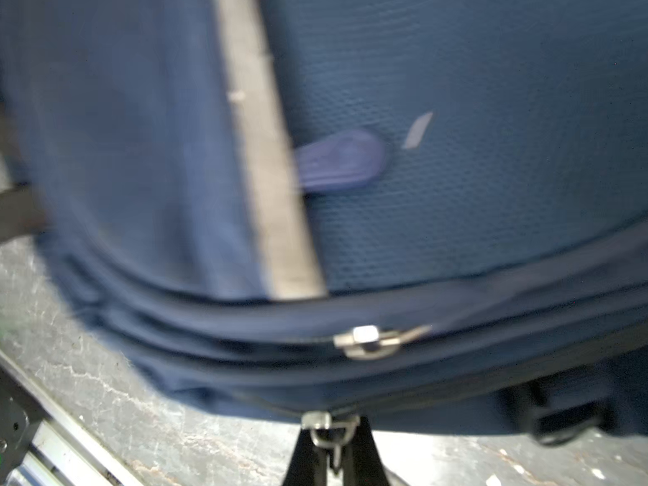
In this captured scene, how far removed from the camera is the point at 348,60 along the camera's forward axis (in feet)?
0.22

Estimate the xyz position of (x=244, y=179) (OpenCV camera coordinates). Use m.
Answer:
(-0.017, -0.013, 0.061)

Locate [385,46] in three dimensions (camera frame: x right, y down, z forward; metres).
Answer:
(0.015, -0.045, 0.068)

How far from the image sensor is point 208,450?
209 millimetres

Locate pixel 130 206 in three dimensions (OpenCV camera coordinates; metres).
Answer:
(-0.042, -0.007, 0.063)

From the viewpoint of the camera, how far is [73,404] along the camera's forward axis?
24.0 centimetres

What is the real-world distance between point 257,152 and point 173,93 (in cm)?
2.7

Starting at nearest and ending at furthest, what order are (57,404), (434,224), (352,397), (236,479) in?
(434,224) → (352,397) → (236,479) → (57,404)

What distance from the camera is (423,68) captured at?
6.6cm

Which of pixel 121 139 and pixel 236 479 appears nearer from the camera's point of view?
pixel 121 139

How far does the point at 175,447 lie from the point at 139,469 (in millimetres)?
38

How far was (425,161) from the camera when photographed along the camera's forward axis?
6.1 cm

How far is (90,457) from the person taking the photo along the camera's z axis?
23.4 centimetres

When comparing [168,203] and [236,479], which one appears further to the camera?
[236,479]

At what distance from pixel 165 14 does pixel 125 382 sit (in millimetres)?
249

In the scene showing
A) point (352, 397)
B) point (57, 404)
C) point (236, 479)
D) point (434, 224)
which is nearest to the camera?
point (434, 224)

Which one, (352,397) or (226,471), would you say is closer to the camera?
(352,397)

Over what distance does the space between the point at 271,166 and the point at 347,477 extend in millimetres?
64

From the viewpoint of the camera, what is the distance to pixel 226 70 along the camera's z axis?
0.221ft

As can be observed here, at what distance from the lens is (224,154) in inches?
2.46

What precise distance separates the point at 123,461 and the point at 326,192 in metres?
0.29

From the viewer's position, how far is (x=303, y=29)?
7.0 cm
